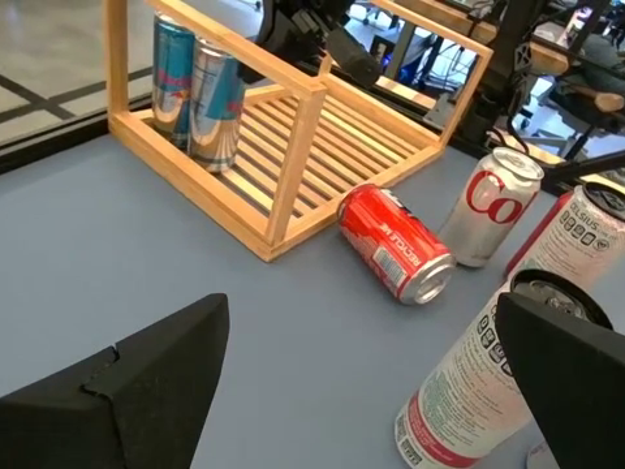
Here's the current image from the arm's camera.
How far do the arm's fingertips sit from the slim blue-and-silver can at column 218, row 93 in metres?
0.328 m
If the end effector should aim straight at the silver can at column 464, row 412, what in-plane move is needed in metres?
right 0.066 m; down 0.111 m
How far is the silver can at column 464, row 412 from where the picture was taken in metres?
0.228 m
